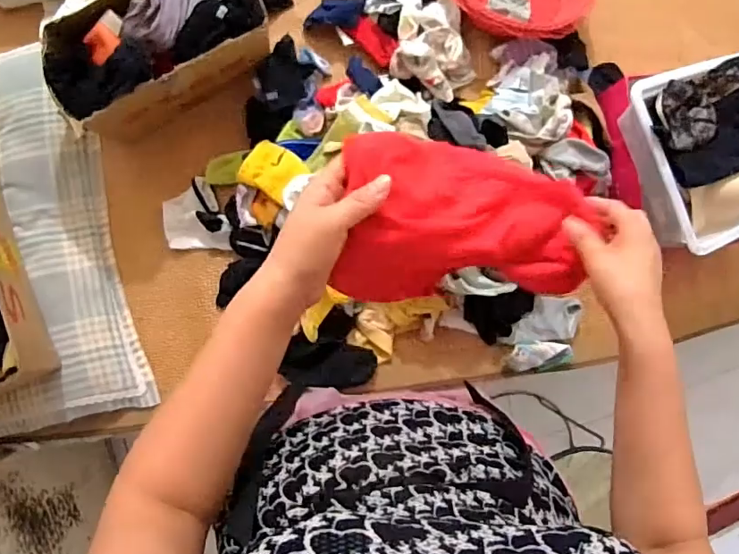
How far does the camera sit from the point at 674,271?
882mm

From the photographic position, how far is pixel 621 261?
1.384 feet

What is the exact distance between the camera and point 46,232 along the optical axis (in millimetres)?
804

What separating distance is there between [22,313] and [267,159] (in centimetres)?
44.1

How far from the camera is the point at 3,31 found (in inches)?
33.90

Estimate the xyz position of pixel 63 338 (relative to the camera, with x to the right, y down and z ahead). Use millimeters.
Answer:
(-493, 108, 788)

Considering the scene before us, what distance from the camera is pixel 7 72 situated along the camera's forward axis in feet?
2.558

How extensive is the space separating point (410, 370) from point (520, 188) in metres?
0.468

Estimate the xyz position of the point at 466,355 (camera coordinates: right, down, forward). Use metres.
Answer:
(0.156, 0.129, 0.882)

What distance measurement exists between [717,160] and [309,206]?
636mm

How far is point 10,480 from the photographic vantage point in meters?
0.773

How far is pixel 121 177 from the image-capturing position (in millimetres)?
870

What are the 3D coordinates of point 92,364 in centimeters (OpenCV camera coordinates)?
(-44.6, 14.8, 80.1)

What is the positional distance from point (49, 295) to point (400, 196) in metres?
0.650

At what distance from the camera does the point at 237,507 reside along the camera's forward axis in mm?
414

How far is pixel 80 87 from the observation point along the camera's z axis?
67.1 centimetres
